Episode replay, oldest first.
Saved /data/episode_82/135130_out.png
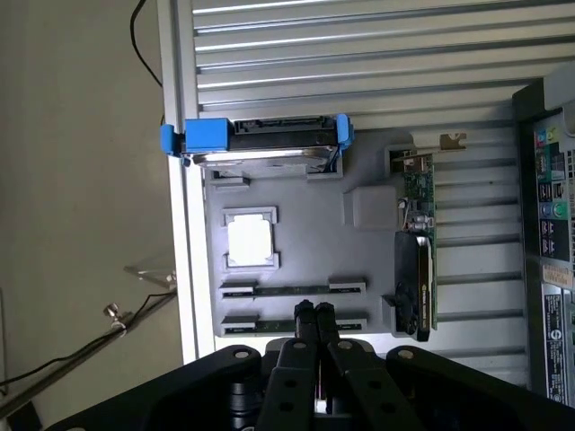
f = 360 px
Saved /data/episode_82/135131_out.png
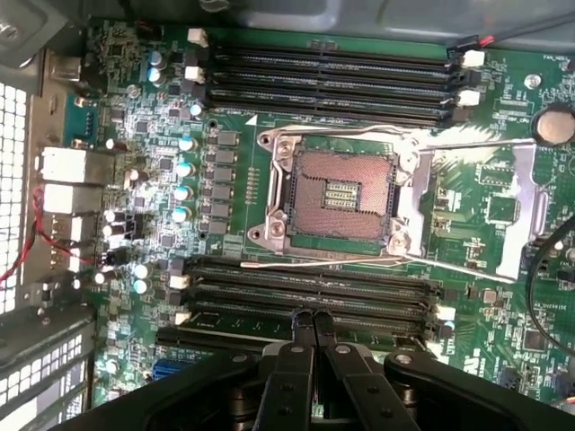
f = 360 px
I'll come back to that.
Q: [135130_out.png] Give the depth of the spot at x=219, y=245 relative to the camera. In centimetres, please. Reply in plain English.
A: About 36.9 cm from the camera.
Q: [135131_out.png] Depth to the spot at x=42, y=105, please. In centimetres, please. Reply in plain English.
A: It's about 18.4 cm away.
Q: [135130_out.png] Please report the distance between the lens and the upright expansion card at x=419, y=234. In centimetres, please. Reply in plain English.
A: Depth: 29.5 cm.
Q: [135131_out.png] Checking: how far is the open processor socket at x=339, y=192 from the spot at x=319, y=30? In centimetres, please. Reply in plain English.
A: 9.3 cm
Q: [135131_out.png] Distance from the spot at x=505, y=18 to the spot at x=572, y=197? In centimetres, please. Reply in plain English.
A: roughly 10.5 cm
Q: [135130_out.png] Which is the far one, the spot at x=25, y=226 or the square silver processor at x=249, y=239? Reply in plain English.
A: That would be the spot at x=25, y=226.
